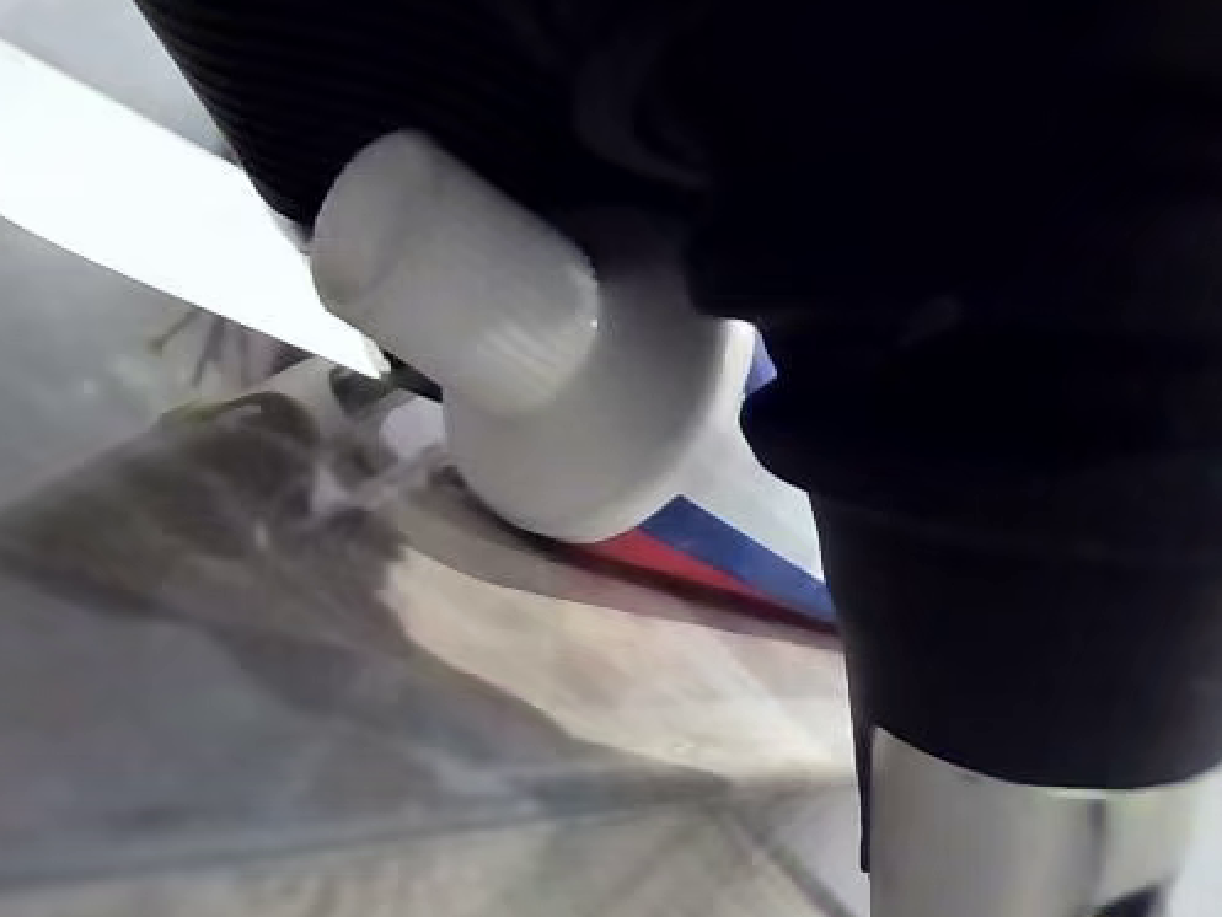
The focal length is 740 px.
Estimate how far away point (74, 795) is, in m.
0.072
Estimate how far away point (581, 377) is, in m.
0.069
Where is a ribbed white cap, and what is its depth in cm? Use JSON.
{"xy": [426, 256], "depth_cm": 6.6}
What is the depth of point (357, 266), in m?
0.071
